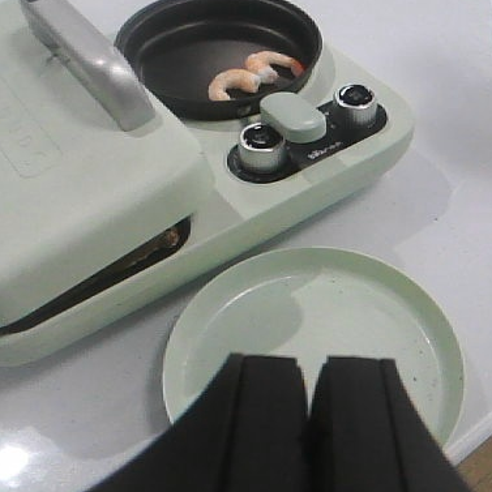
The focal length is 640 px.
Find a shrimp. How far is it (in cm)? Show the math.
Location: (243, 80)
Opposite edges: (209, 86), (261, 81)
Apparent span = sqrt((261 - 209)^2 + (86 - 81)^2) = 52 px
Actual span: about 4.2 cm
Distance = focal length * actual span / apparent span = 640 * 4.2 / 52 = 51.7 cm
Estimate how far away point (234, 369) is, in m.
0.108
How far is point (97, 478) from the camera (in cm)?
36.8
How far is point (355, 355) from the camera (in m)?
0.421
